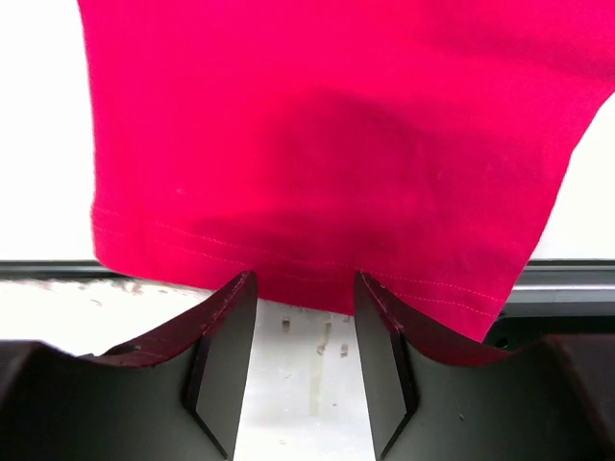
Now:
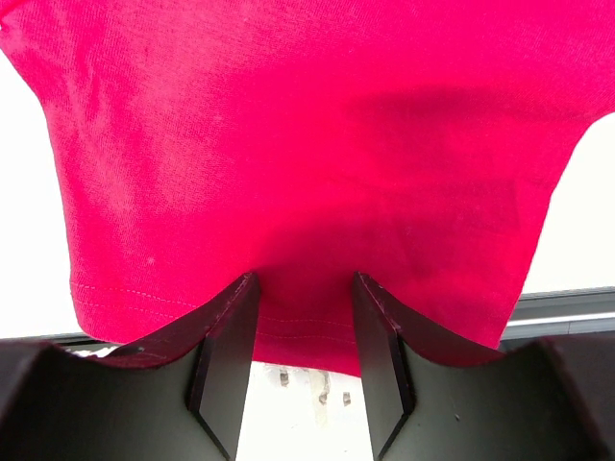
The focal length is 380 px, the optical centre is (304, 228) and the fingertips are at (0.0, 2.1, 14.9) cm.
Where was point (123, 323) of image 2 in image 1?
[143, 256]
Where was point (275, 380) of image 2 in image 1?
[276, 330]
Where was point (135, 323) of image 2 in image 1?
[156, 257]
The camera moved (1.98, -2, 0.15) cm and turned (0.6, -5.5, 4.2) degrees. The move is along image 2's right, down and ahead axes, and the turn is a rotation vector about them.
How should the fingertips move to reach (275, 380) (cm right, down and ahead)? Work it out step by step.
Match in image 1: (276, 330)
Lens distortion: small
With the camera's turn undone = (276, 330) rotated by (-0.6, 5.5, -4.2) degrees = (320, 335)
Parallax in x = 320 − 275 = 45 px
Pixels from centre = 320 − 304 = 16 px
Depth = (focal length × move right − pixels from centre × move ahead) / parallax = (380 × 1.98 − 16 × 0.15) / 45 = (752.4 − 2.4) / 45 = 750 / 45 = 16.7 cm
Right of the camera = (x − centre x) × depth / focal length = (275 − 304) × 16.7 / 380 = -1.3 cm
Down from the camera = (y − centre y) × depth / focal length = (380 − 228) × 16.7 / 380 = 6.7 cm
Offset = (right, down, depth) − fingertips = (-1.3, 6.7, 16.7) − (0.0, 2.1, 14.9) = (-1.3, 4.6, 1.8) cm
If I closed now, would that point be between the fingertips? no
